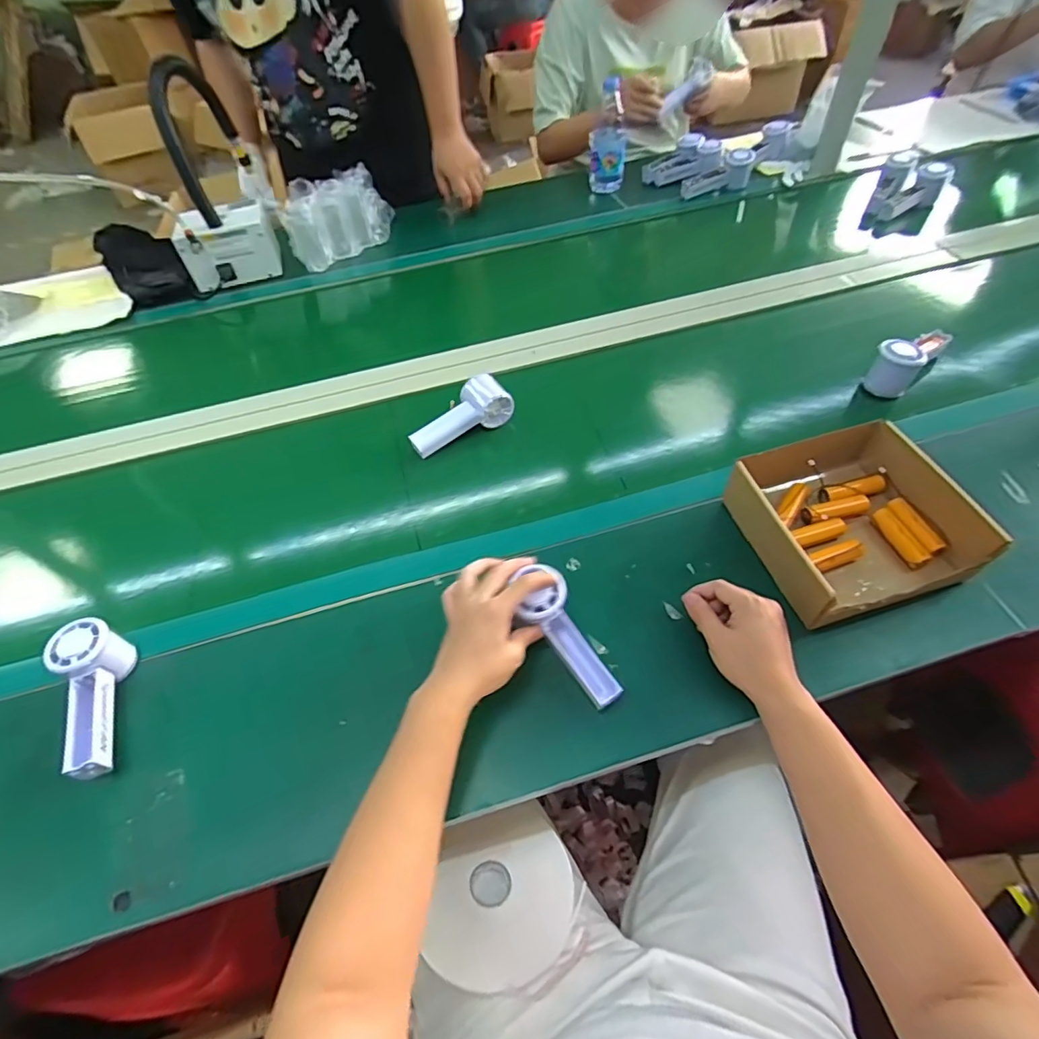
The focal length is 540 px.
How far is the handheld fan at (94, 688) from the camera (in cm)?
53.5
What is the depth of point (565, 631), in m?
0.514
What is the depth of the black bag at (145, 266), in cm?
108.3
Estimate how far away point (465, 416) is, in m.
0.726
